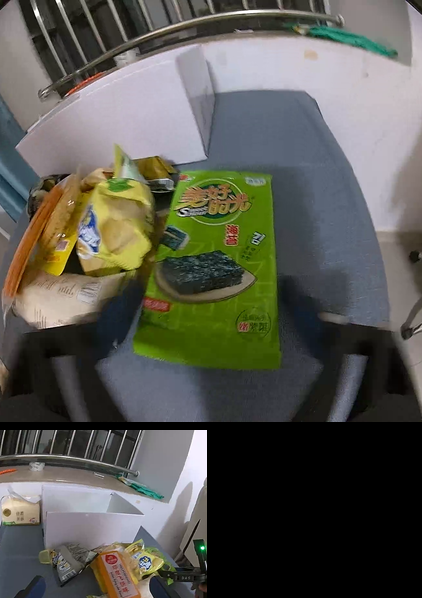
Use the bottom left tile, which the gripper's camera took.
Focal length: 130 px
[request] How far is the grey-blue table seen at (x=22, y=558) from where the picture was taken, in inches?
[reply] roughly 9.5 in
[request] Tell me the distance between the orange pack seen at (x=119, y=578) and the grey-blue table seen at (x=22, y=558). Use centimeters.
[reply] roughly 22.5 cm
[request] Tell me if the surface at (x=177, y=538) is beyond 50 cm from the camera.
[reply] yes
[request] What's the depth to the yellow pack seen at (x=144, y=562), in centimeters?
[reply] roughly 27.7 cm
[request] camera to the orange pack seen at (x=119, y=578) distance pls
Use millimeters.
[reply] roughly 206 mm
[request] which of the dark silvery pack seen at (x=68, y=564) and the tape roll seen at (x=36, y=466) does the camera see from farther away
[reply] the tape roll
